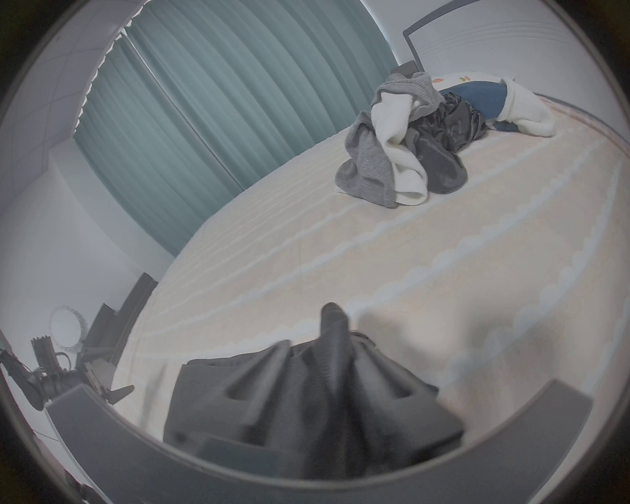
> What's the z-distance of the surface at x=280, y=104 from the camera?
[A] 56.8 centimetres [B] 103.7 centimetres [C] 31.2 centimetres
B
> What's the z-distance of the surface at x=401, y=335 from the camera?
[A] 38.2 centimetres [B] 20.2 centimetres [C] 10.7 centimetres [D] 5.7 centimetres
C
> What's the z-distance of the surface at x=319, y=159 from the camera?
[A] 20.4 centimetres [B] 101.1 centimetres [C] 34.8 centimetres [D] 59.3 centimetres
D
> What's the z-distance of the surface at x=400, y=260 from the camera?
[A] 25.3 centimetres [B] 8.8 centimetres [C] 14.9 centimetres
C
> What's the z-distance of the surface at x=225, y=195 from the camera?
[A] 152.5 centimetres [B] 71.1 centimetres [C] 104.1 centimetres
A
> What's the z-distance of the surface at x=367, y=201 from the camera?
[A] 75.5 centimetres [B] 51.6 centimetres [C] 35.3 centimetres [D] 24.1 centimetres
D
